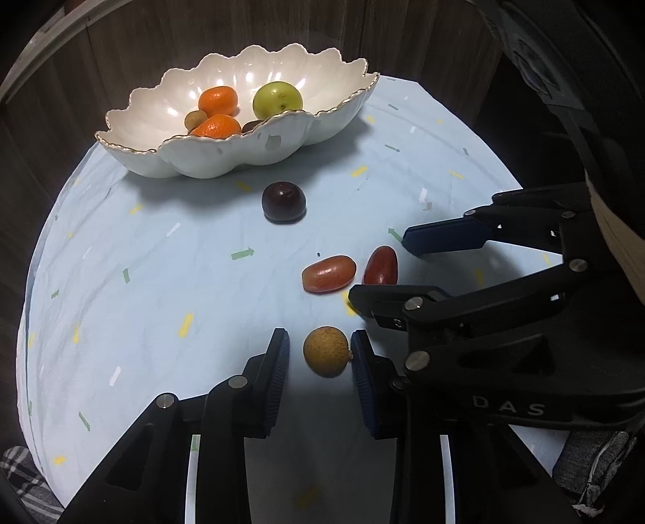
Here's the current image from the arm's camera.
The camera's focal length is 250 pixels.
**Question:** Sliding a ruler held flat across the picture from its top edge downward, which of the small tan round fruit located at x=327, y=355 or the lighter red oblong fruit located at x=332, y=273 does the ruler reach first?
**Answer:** the lighter red oblong fruit

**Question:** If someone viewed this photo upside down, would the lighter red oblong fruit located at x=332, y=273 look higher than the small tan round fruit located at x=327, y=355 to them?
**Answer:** no

